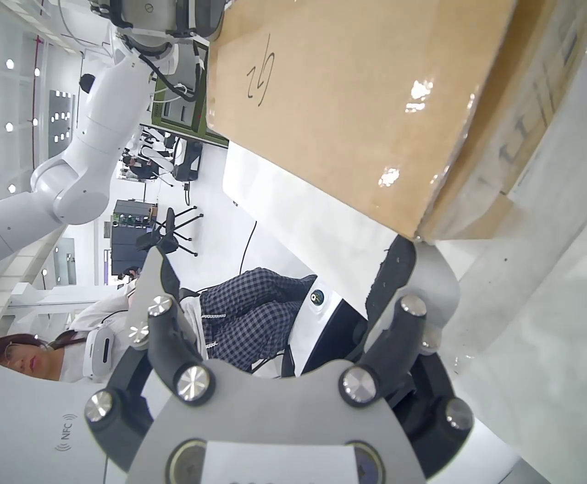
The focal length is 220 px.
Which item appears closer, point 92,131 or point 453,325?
point 453,325

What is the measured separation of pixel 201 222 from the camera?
3.01 metres

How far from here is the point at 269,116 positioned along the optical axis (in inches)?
6.29

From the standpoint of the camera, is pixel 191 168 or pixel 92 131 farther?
pixel 191 168

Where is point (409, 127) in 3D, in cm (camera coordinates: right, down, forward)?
(4.6, -3.9, 7.7)

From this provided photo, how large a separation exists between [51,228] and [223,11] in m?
0.45

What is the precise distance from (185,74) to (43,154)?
5.57 metres

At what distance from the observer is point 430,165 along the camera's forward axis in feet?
0.24

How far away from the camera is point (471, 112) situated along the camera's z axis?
0.06 meters

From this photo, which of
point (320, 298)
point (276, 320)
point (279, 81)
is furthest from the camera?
point (276, 320)

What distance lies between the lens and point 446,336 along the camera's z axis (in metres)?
0.20

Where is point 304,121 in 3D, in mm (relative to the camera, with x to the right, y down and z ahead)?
(11, -66, 126)

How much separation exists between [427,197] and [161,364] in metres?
0.10

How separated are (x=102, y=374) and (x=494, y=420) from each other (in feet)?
2.90

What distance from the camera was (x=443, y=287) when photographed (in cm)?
7.5

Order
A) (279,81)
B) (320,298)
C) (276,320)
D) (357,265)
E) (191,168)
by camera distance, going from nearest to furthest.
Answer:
(279,81) < (357,265) < (320,298) < (276,320) < (191,168)

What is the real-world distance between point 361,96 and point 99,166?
1.486 feet

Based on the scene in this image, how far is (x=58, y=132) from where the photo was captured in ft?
15.35

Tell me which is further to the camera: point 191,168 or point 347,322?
point 191,168

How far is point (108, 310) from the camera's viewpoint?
774 mm

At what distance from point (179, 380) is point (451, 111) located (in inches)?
4.44

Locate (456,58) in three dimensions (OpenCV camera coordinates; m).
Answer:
(0.054, -0.055, 0.062)

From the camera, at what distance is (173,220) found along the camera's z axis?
2871mm
